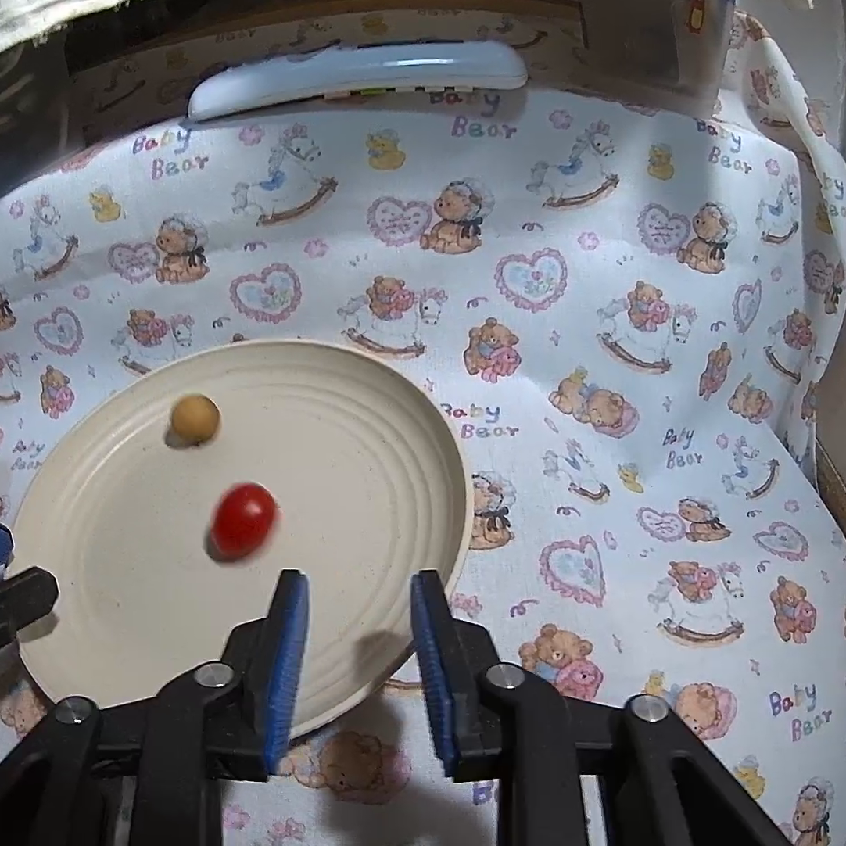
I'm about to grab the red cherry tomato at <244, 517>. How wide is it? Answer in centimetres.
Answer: 2.1
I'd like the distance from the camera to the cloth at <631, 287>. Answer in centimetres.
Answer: 19.6
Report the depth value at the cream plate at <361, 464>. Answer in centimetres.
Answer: 20.2
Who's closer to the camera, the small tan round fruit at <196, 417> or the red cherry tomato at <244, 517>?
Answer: red cherry tomato
